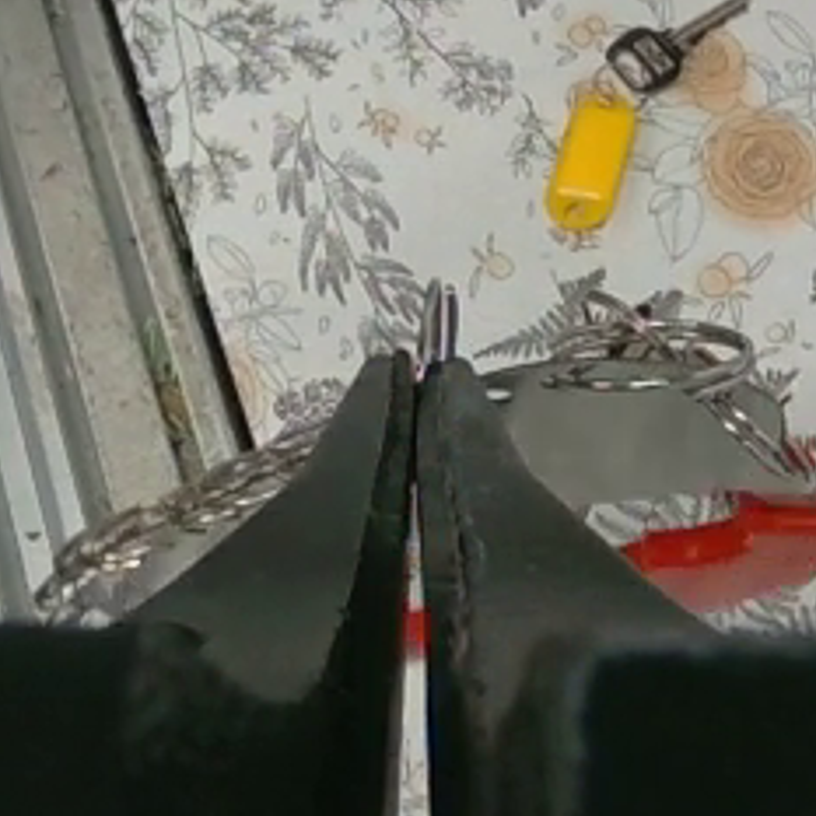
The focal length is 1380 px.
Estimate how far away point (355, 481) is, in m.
0.11
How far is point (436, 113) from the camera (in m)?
0.46
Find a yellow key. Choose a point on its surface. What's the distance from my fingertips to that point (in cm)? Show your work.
Where the fingertips would meet: pixel (422, 380), depth ≈ 14.9 cm
Yellow key: pixel (600, 138), depth ≈ 44.0 cm
Forward = object depth − fingertip depth = 44.0 − 14.9 = 29.1 cm
Right of the fingertips ≈ 5.6 cm
Down from the fingertips ≈ -4.1 cm
Distance = √(forward² + right² + down²) = √(29.1² + 5.6² + (-4.1)²) = 29.9 cm
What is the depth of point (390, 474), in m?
0.11
